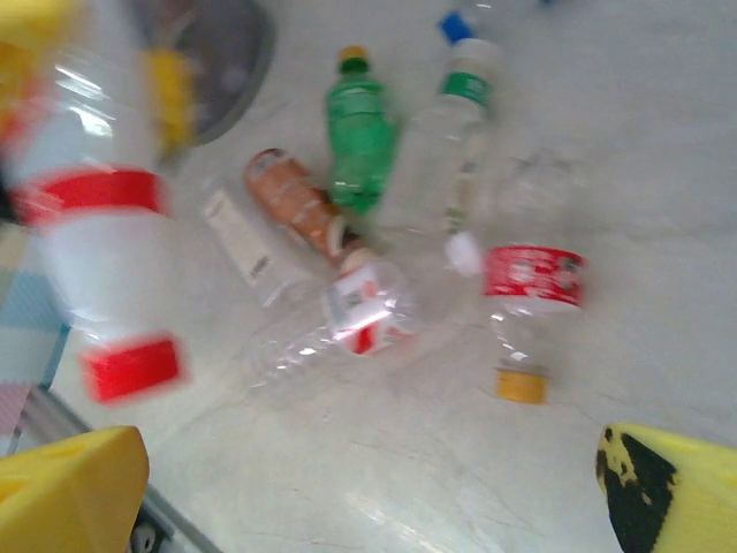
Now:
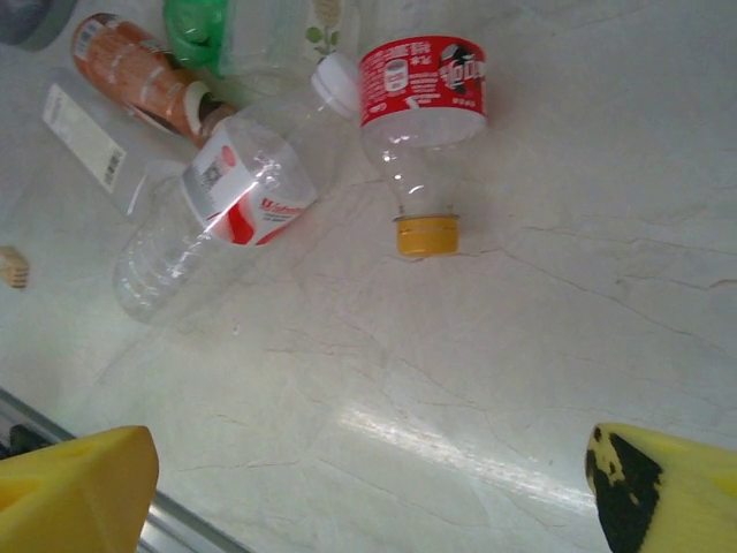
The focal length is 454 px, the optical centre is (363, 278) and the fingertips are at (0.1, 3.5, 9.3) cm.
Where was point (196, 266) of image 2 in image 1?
[314, 362]
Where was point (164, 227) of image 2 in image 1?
[297, 326]
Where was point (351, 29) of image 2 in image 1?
[475, 206]
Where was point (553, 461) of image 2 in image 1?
out of view
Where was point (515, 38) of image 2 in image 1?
[605, 247]
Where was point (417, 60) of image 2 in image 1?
[540, 263]
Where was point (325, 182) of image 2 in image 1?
[433, 319]
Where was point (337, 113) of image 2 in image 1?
[459, 273]
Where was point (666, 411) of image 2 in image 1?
out of view
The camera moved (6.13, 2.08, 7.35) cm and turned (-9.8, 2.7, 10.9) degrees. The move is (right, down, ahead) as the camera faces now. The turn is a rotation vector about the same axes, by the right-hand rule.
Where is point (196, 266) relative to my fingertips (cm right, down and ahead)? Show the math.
In image 1: (314, 362)
Lens distortion: small
Without the rotation = (314, 362) rotated by (9.8, -2.7, -10.9) degrees = (303, 294)
Parallax in x = 303 - 196 = 107 px
Pixels from centre = 303 - 363 = -60 px
Depth = (focal length · move right - pixels from centre · move ahead) / parallax = (454 · 6.13 - (-60) · 7.35) / 107 = (2783.02 - (-441)) / 107 = 3224.02 / 107 = 30.1 cm
Right of the camera = (x - centre x) · depth / focal length = (196 - 363) · 30.1 / 454 = -11.1 cm
Down from the camera = (y - centre y) · depth / focal length = (266 - 278) · 30.1 / 454 = -0.8 cm
Offset = (right, down, depth) - fingertips = (-11.1, -0.8, 30.1) - (0.1, 3.5, 9.3) = (-11.2, -4.3, 20.8) cm
Between the fingers? no
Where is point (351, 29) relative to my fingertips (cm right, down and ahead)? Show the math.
In image 1: (475, 206)
Lens distortion: small
Without the rotation = (475, 206) rotated by (9.8, -2.7, -10.9) degrees = (434, 106)
Parallax in x = 434 - 351 = 83 px
Pixels from centre = 434 - 363 = 71 px
Depth = (focal length · move right - pixels from centre · move ahead) / parallax = (454 · 6.13 - 71 · 7.35) / 83 = (2783.02 - 521.85) / 83 = 2261.17 / 83 = 27.2 cm
Right of the camera = (x - centre x) · depth / focal length = (351 - 363) · 27.2 / 454 = -0.7 cm
Down from the camera = (y - centre y) · depth / focal length = (29 - 278) · 27.2 / 454 = -14.9 cm
Offset = (right, down, depth) - fingertips = (-0.7, -14.9, 27.2) - (0.1, 3.5, 9.3) = (-0.8, -18.4, 17.9) cm
Between the fingers? no
